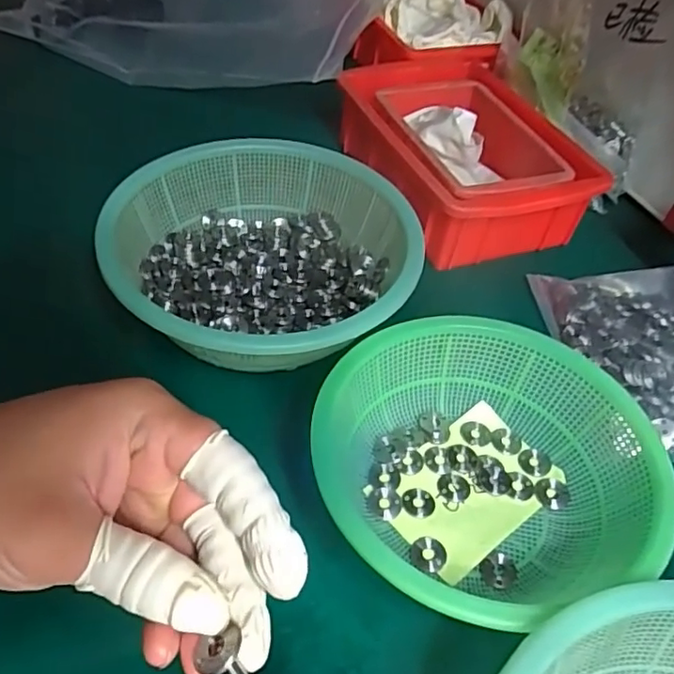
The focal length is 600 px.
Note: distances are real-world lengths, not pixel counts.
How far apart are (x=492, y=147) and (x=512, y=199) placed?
4.23 inches

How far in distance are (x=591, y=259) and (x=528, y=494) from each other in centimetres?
26.4

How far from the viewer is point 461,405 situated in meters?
0.354

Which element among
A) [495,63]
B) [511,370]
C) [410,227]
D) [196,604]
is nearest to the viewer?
[196,604]

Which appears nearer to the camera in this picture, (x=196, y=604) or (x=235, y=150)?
(x=196, y=604)

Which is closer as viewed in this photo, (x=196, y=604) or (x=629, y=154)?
(x=196, y=604)

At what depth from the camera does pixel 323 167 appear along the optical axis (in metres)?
0.424

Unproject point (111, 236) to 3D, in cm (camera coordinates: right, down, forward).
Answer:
(-12.8, -5.6, 33.6)

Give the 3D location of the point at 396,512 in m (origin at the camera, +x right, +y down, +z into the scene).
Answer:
(0.030, 0.090, 0.301)

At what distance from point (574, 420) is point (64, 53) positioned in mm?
594

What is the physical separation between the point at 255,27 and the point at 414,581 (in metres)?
0.523

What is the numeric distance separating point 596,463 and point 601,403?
1.25 inches

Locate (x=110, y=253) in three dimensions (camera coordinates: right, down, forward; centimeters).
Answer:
(-12.6, -4.6, 32.9)

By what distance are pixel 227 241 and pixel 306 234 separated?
0.057 meters

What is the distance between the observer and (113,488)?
0.192 metres

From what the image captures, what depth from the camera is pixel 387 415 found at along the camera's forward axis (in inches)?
13.27

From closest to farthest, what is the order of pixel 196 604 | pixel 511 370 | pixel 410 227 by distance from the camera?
1. pixel 196 604
2. pixel 511 370
3. pixel 410 227

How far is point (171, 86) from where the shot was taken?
0.578 meters

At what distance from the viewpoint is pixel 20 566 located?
0.170 meters

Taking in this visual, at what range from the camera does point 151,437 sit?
0.191m

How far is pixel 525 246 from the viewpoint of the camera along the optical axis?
458 millimetres

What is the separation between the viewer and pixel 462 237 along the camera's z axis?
0.414 meters
